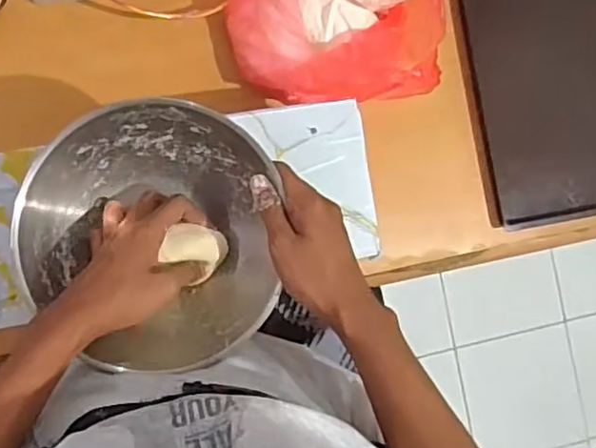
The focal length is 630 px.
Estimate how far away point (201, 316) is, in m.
0.509
